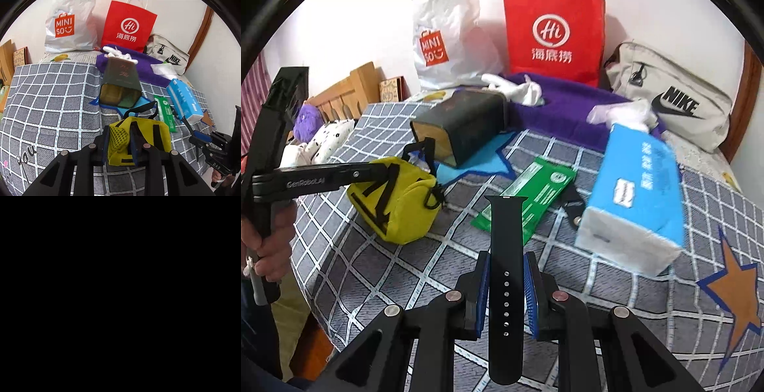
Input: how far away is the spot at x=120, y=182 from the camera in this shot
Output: around 11.1 cm
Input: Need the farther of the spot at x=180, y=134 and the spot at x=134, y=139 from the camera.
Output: the spot at x=180, y=134
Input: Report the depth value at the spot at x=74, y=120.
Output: around 15.7 cm
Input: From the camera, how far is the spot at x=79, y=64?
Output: around 24.7 cm
